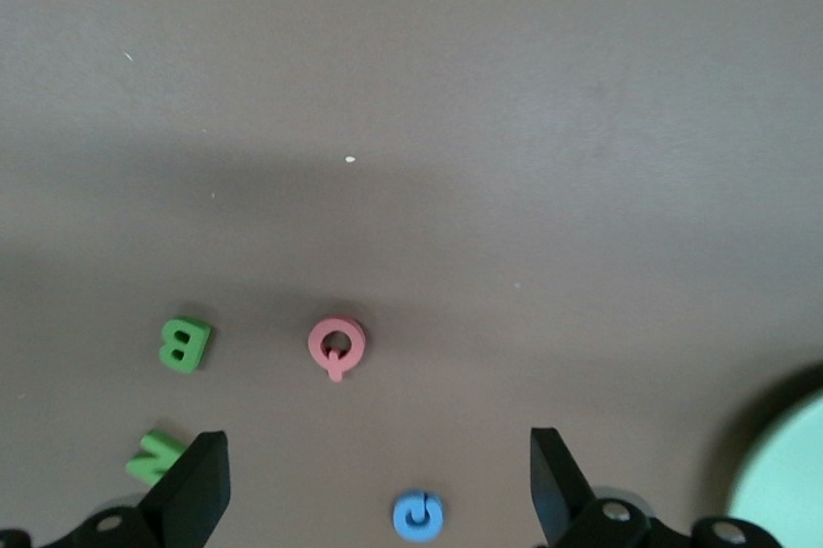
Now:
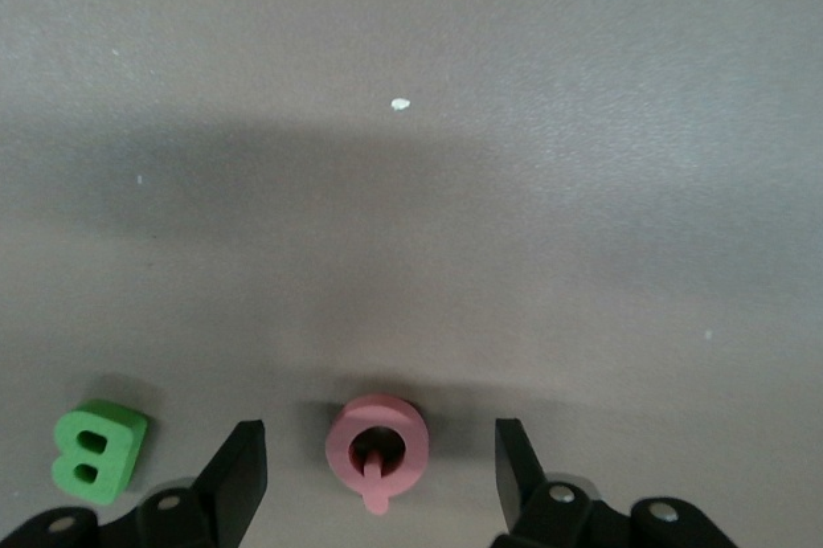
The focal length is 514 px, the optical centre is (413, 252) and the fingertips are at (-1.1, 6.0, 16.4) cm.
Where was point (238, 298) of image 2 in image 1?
[263, 260]
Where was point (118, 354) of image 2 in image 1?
[196, 289]
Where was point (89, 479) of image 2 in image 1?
[179, 358]
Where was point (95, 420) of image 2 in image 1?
[184, 324]
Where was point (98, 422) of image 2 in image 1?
[186, 326]
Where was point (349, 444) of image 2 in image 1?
[321, 339]
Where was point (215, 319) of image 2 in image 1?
[250, 271]
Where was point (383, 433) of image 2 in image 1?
[340, 335]
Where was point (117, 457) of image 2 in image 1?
[195, 346]
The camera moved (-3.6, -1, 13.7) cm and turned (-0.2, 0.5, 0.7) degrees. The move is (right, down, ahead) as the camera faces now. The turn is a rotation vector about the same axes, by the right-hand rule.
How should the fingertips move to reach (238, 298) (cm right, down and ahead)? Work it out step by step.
Match in image 1: (263, 260)
Lens distortion: small
With the camera's turn undone = (263, 260) rotated by (0.2, -0.5, -0.7) degrees = (258, 260)
Parallax in y = 260 - 298 = -38 px
Pixels from centre = 260 - 252 = 8 px
Depth = (focal length · move down - pixels from centre · move ahead) / parallax = (514 · (-1) - 8 · 13.7) / (-38) = (-514 - 109.6) / (-38) = -623.6 / (-38) = 16.4 cm
Right of the camera = (x - centre x) · depth / focal length = (238 - 413) · 16.4 / 514 = -5.6 cm
Down from the camera = (y - centre y) · depth / focal length = (298 - 252) · 16.4 / 514 = 1.5 cm
From the fingertips = (right, down, depth) - fingertips = (-5.6, 1.5, 16.4) - (-1.1, 6.0, 16.4) = (-4.5, -4.5, 0.0) cm
If I closed now, would that point be between the fingertips? no
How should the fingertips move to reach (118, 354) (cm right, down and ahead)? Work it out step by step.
Match in image 1: (196, 289)
Lens distortion: small
With the camera's turn undone = (196, 289) rotated by (0.2, -0.5, -0.7) degrees = (191, 290)
Parallax in x = 191 - 118 = 73 px
Pixels from centre = 191 - 413 = -222 px
Depth = (focal length · move right - pixels from centre · move ahead) / parallax = (514 · (-3.6) - (-222) · 13.7) / 73 = (-1850.4 - (-3041.4)) / 73 = 1191 / 73 = 16.3 cm
Right of the camera ≈ -9.5 cm
Down from the camera ≈ 3.3 cm
From the fingertips = (right, down, depth) - fingertips = (-9.5, 3.3, 16.3) - (-1.1, 6.0, 16.4) = (-8.4, -2.7, -0.1) cm
If I closed now, would that point be between the fingertips? no
